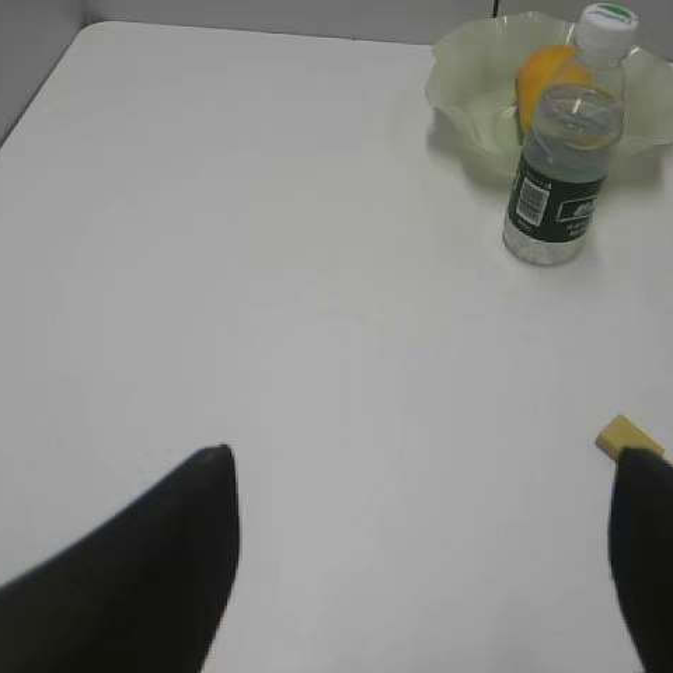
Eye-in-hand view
> To be horizontally centred in the wrist-camera photo, does the bottle need to move right or left?
left
> Is the white cap at (607,27) over to the right of my hand? Return a boolean.
true
> up or down in the image to move the gripper away from the bottle?
down
> Which vertical direction, in this photo, should the gripper move to close the distance between itself and the white cap at (607,27)?
up
